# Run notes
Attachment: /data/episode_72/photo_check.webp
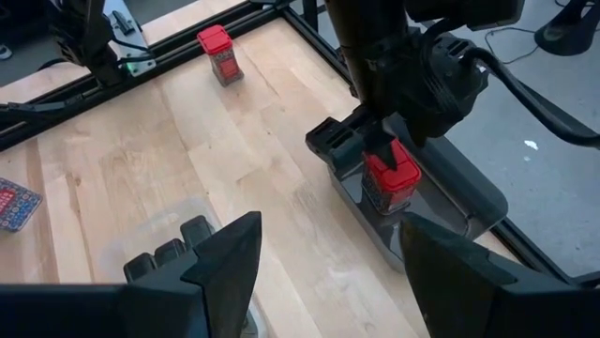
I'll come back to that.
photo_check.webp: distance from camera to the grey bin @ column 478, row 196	36 cm.
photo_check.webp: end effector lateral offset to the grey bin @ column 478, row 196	Right 20 cm.
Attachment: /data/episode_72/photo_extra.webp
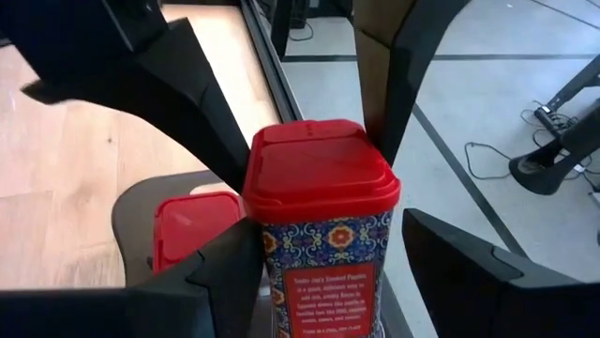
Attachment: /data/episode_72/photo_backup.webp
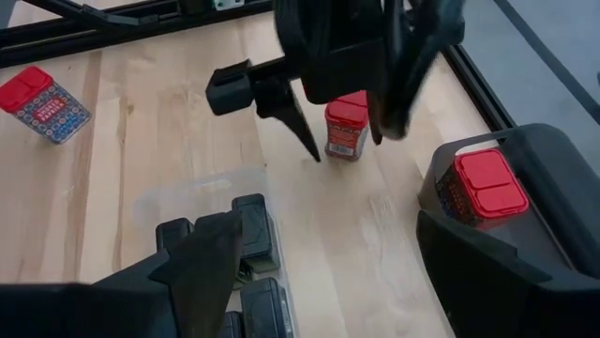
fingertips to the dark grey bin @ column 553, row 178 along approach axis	20 cm.
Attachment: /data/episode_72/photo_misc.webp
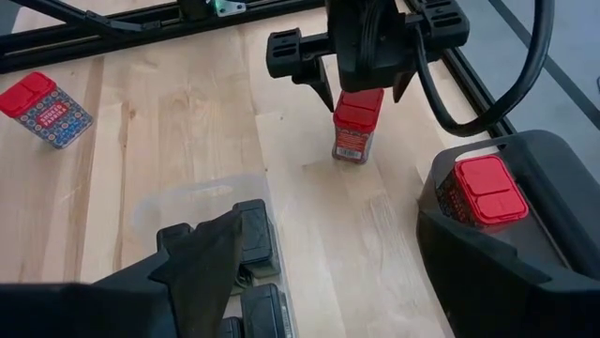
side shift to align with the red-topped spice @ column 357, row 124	Right 5 cm.
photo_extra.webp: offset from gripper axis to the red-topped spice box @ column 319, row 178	Left 1 cm and up 2 cm.
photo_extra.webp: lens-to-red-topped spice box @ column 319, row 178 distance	9 cm.
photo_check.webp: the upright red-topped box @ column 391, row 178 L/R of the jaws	Right.
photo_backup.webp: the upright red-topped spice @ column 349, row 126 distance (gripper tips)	23 cm.
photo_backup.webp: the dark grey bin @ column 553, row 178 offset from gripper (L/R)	Right 25 cm.
